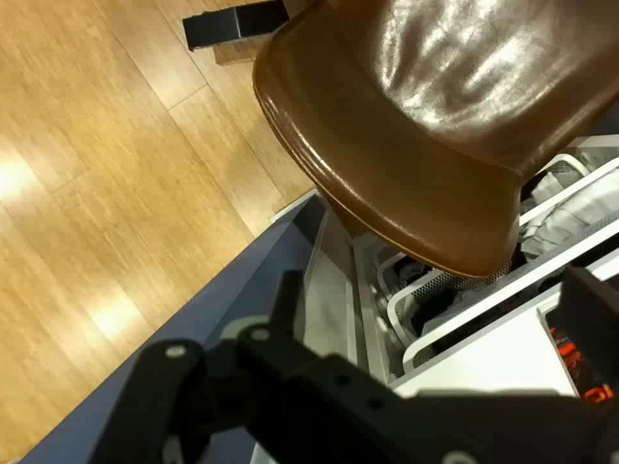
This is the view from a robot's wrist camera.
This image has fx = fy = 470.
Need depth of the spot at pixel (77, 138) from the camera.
138.5 cm
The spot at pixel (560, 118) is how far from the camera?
82.1 cm
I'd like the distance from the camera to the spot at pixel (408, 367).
53.3 cm
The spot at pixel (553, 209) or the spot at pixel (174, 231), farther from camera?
the spot at pixel (174, 231)
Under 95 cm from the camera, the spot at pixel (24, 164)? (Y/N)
N
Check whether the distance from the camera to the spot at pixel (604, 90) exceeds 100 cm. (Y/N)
N
